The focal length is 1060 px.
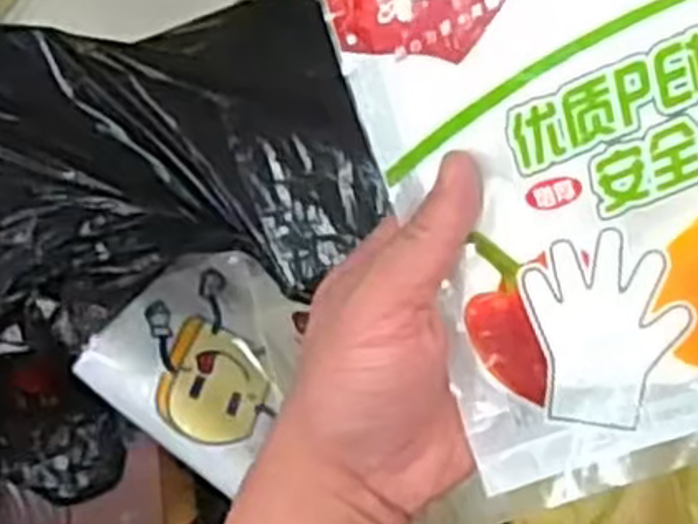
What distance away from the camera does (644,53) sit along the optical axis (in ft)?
1.058

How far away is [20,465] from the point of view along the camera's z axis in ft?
2.584

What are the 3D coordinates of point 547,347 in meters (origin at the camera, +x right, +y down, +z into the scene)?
(0.068, 0.029, 0.356)

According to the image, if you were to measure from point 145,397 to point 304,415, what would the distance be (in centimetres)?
43.2

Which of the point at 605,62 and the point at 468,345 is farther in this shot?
the point at 468,345

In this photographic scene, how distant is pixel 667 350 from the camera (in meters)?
0.348

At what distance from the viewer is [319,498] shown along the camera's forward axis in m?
0.353

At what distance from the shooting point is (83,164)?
2.419 feet

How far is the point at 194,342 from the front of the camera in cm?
78.4

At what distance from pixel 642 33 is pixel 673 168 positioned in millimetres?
43

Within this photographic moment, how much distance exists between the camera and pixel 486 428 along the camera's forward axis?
361 millimetres

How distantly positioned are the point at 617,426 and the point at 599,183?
8.6cm

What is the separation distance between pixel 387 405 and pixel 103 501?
51.9 centimetres

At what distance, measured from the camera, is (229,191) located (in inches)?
28.96

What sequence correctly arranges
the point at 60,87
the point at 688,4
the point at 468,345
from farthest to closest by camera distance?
1. the point at 60,87
2. the point at 468,345
3. the point at 688,4

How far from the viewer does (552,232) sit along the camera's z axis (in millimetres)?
347

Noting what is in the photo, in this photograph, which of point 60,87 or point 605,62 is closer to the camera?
point 605,62

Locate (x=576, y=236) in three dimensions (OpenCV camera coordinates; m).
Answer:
(0.075, -0.009, 0.345)

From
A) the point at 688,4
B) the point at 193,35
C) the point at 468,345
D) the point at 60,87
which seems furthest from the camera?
the point at 193,35

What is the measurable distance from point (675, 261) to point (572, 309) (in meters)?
0.038

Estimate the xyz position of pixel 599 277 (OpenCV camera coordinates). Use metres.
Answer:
(0.084, 0.005, 0.348)

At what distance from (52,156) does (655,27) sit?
50.5 centimetres

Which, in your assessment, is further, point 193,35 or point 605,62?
point 193,35
